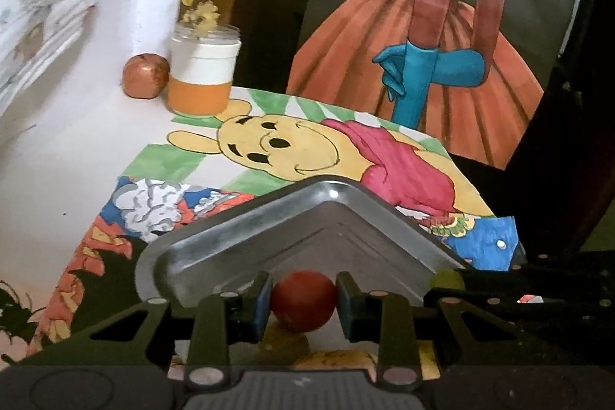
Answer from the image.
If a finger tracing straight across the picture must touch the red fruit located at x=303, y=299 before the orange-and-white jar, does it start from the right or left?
right
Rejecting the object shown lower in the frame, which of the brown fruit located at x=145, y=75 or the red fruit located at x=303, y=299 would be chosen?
the brown fruit
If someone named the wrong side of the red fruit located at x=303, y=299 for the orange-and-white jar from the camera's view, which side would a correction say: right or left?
left
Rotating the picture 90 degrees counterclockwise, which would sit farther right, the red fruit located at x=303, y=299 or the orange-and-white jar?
the red fruit
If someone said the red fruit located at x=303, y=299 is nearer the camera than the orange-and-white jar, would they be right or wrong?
right
